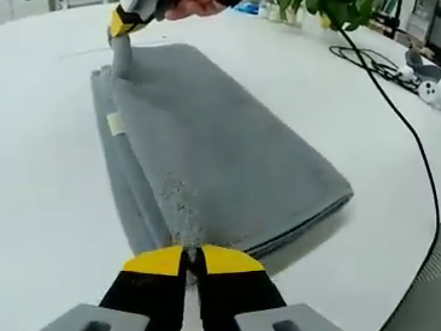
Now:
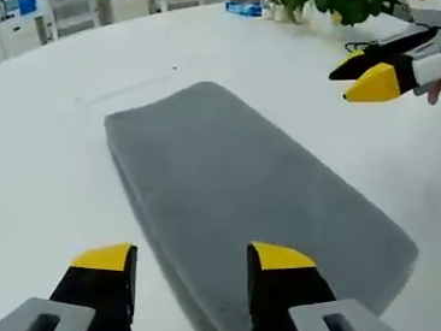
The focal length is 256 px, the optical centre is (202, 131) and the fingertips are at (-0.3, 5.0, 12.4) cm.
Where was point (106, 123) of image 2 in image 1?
[92, 76]
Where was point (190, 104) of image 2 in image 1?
[168, 58]
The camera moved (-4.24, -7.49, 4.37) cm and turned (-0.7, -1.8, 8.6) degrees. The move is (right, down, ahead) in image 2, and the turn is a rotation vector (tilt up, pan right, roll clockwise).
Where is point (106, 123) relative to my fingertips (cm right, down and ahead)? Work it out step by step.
Same point in image 1: (92, 76)
Lens distortion: too large to triangulate
Depth by eye ~ 33.6 cm
Right of the camera ~ -13.2 cm
Down from the camera ~ -1.1 cm
From the fingertips = (right, down, depth) - fingertips = (-13.2, -1.1, 33.6) - (-0.3, 5.0, 12.4) = (-12.9, -6.1, 21.2) cm
Between the fingers? no
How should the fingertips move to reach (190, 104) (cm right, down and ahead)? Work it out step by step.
Same point in image 1: (168, 58)
Lens distortion: small
With the camera's turn undone = (168, 58) rotated by (0.7, 1.8, -8.6) degrees = (165, 60)
Parallax in y = 60 - 104 = -44 px
Pixels from centre = 60 - 131 = -71 px
Depth = (focal length * move down - pixels from centre * move ahead) / parallax = (256 * (-7.49) - (-71) * 4.37) / (-44) = (-1917.44 - (-310.27)) / (-44) = -1607.17 / (-44) = 36.5 cm
Right of the camera = (x - centre x) * depth / focal length = (190 - 202) * 36.5 / 256 = -1.7 cm
Down from the camera = (y - centre y) * depth / focal length = (104 - 131) * 36.5 / 256 = -3.8 cm
From the fingertips = (right, down, depth) - fingertips = (-1.7, -3.8, 36.5) - (-0.3, 5.0, 12.4) = (-1.4, -8.8, 24.1) cm
Between the fingers? no
